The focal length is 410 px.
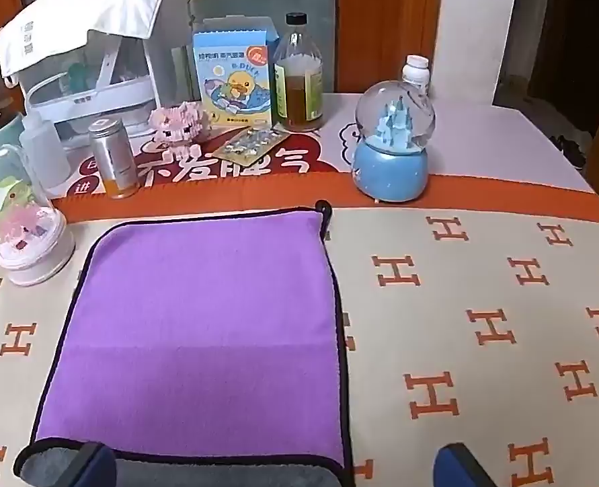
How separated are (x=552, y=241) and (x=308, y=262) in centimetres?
34.5

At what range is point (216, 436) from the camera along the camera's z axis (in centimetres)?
30.7

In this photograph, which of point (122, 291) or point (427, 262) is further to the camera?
point (427, 262)

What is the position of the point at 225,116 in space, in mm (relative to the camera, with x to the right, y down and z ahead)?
(-122, -222, 677)

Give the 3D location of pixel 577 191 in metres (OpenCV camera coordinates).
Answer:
(0.477, -0.116, 0.593)

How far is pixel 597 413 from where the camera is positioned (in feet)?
1.038

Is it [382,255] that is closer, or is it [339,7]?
[382,255]

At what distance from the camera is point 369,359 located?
0.366 meters

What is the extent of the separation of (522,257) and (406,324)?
20.3cm

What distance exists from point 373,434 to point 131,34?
1.961 feet

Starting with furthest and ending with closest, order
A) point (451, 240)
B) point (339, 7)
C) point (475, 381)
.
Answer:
point (339, 7) → point (451, 240) → point (475, 381)

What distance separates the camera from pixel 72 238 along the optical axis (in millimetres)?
482

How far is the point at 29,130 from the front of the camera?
0.529 metres

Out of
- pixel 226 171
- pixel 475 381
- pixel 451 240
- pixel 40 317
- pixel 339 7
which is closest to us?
pixel 475 381

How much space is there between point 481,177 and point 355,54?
1.203ft

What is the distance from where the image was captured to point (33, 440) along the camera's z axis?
293mm

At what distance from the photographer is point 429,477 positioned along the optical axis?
0.931 ft

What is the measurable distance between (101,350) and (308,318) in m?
0.210

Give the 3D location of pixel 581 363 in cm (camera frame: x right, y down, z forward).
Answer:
(31.1, 11.1, 35.8)

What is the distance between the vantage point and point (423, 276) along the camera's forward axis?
0.442 m

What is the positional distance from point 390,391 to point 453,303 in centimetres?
13.0

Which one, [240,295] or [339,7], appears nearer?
[240,295]

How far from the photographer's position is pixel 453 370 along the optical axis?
1.173 ft
